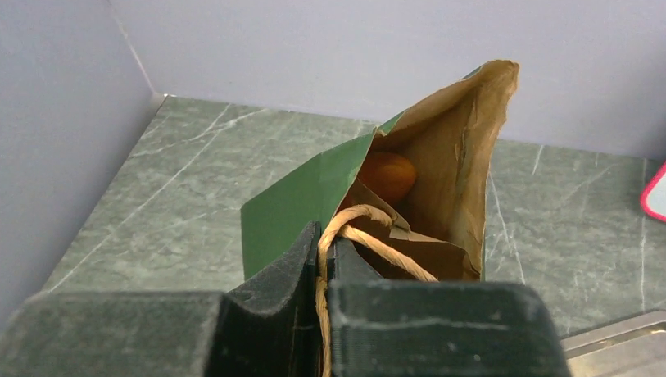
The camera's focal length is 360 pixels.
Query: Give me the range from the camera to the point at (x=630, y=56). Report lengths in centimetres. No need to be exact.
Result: It's roughly 42 cm from the lens.
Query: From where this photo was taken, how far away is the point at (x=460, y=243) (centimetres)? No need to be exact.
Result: Maybe 16 cm.
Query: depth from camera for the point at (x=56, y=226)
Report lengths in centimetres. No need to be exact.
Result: About 48 cm from the camera.
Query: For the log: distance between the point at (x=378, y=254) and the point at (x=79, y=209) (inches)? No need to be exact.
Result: About 21 in.
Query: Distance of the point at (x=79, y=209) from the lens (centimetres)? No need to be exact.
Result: It's 51 cm away.
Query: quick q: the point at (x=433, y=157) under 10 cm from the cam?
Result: no
